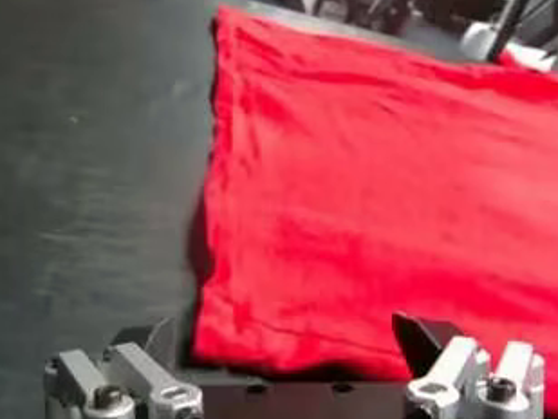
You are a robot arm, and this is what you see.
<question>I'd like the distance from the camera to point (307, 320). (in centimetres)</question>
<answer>25.7</answer>
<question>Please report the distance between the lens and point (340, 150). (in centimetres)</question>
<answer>39.2</answer>
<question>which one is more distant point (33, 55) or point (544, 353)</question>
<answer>point (33, 55)</answer>
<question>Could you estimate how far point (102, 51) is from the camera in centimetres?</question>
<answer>41.2</answer>
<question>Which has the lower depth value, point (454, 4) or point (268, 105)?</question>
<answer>point (268, 105)</answer>
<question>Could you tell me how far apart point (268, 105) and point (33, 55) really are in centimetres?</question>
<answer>15.9</answer>
